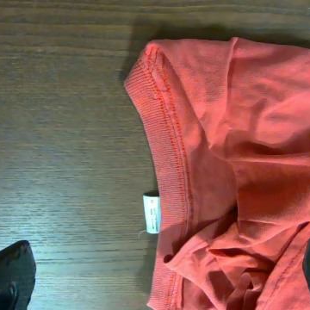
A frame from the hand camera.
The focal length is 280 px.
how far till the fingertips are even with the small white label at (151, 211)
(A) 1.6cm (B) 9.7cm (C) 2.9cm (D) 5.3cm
B
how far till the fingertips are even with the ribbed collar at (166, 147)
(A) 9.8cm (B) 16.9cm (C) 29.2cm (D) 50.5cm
A
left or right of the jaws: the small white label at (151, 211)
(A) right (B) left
B
